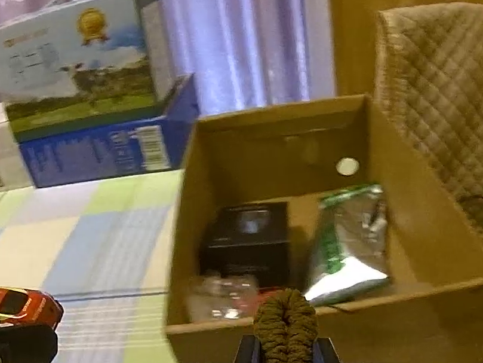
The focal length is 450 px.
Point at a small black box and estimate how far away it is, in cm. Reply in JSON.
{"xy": [248, 238], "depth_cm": 40.2}
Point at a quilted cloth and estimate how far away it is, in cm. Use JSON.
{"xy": [480, 85], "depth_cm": 73.2}
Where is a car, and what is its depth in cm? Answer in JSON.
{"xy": [5, 306], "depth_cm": 16.9}
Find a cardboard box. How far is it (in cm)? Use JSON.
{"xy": [92, 60], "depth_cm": 57.2}
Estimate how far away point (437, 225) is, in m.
0.361
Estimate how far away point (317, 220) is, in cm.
51.5
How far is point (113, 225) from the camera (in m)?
0.586
